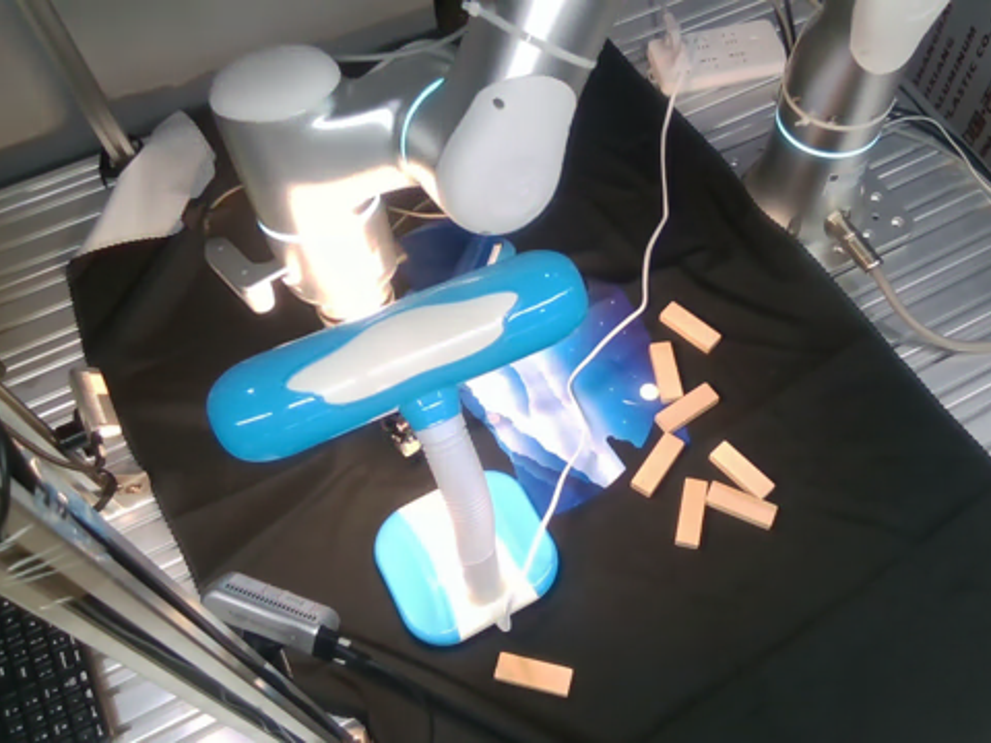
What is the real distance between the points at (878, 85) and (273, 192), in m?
0.631
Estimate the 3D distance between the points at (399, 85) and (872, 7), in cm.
46.4
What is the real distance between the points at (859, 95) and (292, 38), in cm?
60.4
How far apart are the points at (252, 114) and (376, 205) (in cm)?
14.7
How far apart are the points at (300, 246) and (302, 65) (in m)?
0.157
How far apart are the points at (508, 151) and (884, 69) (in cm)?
50.3
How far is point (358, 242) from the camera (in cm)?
77.4
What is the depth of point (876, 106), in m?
1.026
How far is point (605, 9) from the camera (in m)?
0.642
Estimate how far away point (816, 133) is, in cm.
106.2
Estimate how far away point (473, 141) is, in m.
0.652
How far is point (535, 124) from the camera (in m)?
0.662
